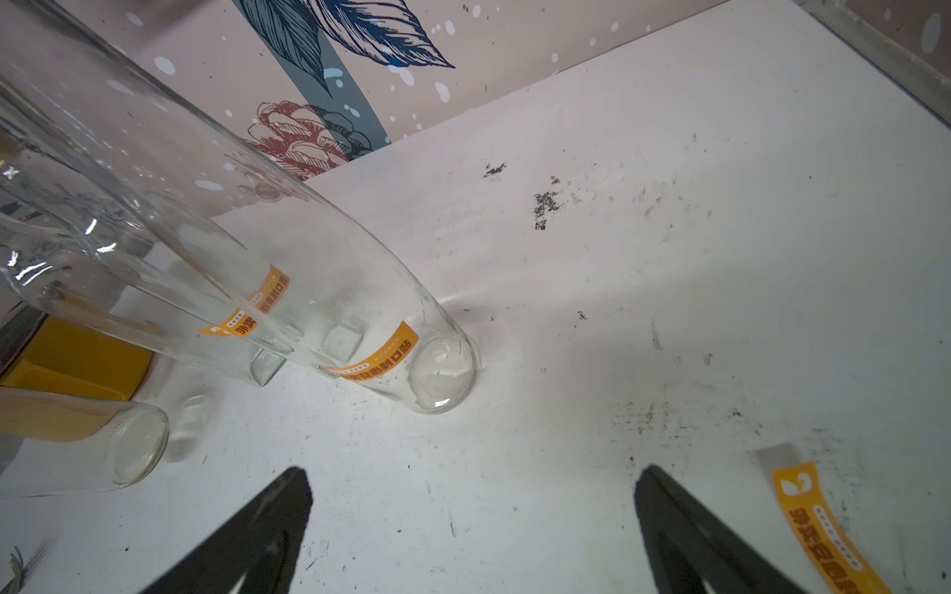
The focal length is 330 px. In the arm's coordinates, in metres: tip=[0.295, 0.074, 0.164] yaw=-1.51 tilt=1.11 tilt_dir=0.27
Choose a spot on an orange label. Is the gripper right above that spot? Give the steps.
Orange label: at (850, 576)
Where the gripper would land: (569, 516)
Error right in the picture ≈ 0.126 m
Error up in the picture ≈ -0.024 m
Picture right, in the arm's axes = (cos(yaw), sin(yaw)) = (cos(-1.51), sin(-1.51)) = (0.061, -0.998)
Picture up, in the arm's axes = (-sin(yaw), cos(yaw)) = (0.998, 0.061)
Move = error right × picture right + error up × picture up = 0.126 × (0.061, -0.998) + (-0.024) × (0.998, 0.061) = (-0.016, -0.127) m
Goal = tip + move = (0.295, 0.074) + (-0.016, -0.127) = (0.279, -0.053) m
Length of the move = √((-0.016)² + (-0.127)²) = 0.128 m
Lined up (within 0.02 m)? 0.128 ≥ 0.02, so no
